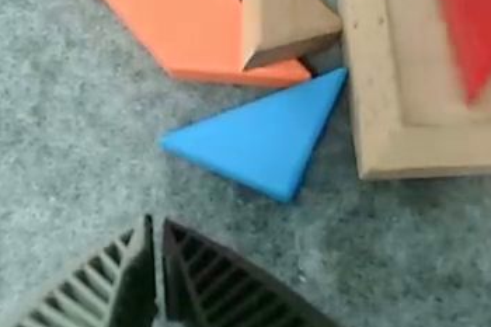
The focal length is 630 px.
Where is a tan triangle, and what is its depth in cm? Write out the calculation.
Pixel: (278, 14)
Endpoints: (241, 4), (326, 4)
Size in the image = 326 - 241 = 85 px
Actual size ≈ 2.0 cm
Depth = focal length × actual size / size in the image = 630 × 2.0 / 85 = 14.8 cm
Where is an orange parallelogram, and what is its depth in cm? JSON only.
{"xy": [159, 2], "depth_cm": 15.9}
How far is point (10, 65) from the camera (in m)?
0.168
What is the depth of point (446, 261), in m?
0.146
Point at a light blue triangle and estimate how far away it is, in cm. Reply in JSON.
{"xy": [264, 136], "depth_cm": 14.9}
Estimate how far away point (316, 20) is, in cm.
15.2
